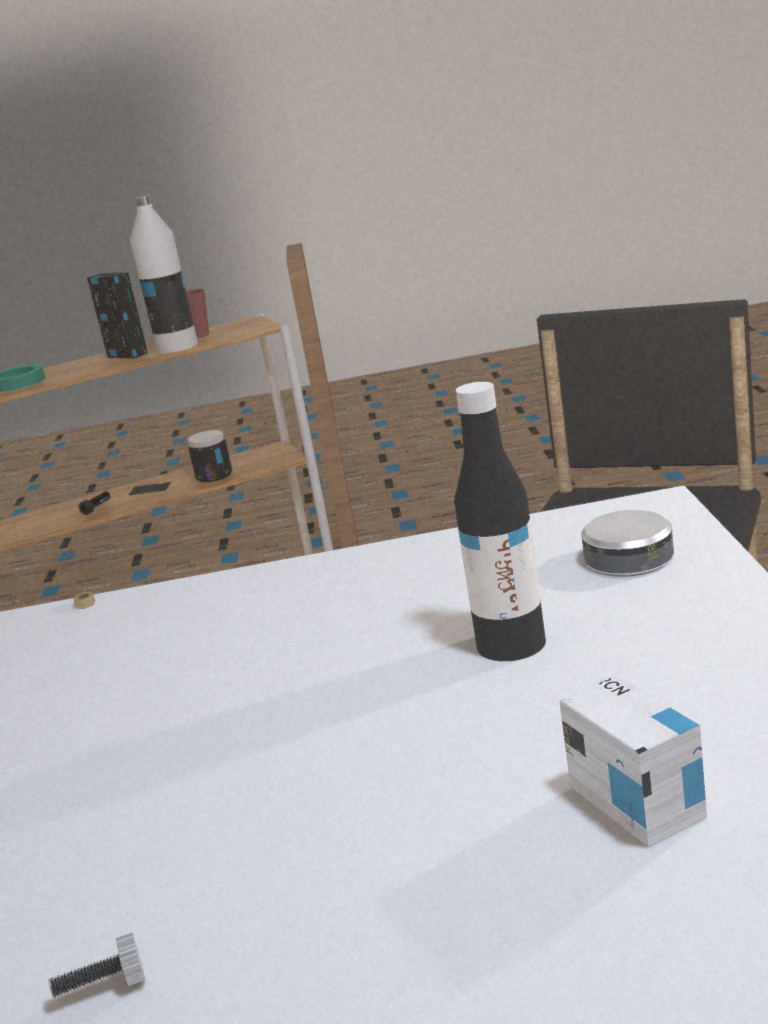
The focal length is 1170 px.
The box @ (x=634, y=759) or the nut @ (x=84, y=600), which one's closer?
Pretty sure it's the box.

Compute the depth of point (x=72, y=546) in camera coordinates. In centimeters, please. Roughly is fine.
Roughly 410 cm.

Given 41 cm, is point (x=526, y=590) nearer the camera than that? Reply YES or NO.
NO

